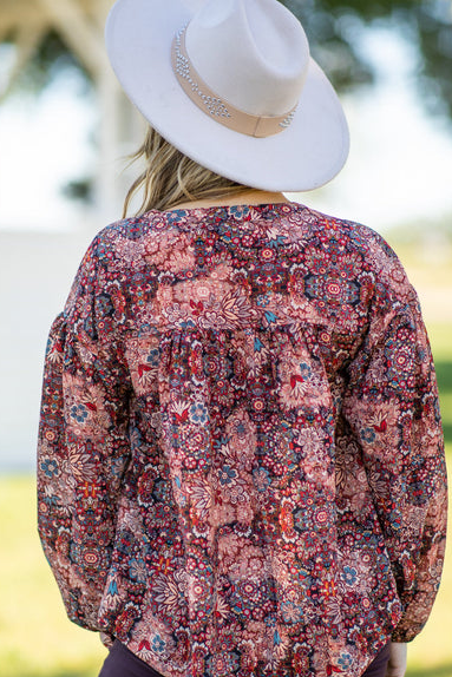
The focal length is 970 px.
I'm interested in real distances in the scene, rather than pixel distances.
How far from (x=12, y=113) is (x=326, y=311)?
1557cm

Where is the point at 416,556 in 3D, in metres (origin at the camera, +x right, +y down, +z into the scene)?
(0.34, 0.39, 1.74)

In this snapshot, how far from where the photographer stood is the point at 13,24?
967 centimetres

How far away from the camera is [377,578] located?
1.67 meters

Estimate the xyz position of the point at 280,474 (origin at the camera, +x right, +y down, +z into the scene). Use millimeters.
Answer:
(89, 222, 1580)

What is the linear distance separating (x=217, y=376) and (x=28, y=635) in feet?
9.89

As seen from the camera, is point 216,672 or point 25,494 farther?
point 25,494

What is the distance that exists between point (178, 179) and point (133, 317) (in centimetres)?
27

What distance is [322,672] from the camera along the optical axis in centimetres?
159

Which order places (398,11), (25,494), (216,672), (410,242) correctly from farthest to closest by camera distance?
(410,242), (398,11), (25,494), (216,672)

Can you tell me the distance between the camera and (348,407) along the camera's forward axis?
172 cm

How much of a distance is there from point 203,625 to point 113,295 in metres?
0.55

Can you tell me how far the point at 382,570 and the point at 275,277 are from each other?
54 centimetres

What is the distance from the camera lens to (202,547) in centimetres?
156

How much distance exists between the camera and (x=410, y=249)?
54.7 meters

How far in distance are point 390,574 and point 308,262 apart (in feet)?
1.84

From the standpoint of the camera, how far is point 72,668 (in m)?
3.88

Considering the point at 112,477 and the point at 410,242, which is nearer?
the point at 112,477

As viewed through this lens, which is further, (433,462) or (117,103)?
(117,103)

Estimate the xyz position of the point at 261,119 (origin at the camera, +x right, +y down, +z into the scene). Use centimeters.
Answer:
(6, -38, 170)

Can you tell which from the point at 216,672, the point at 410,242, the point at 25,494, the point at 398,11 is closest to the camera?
the point at 216,672

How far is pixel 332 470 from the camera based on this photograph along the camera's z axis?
1.61 meters

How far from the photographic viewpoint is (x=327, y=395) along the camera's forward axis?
1610mm
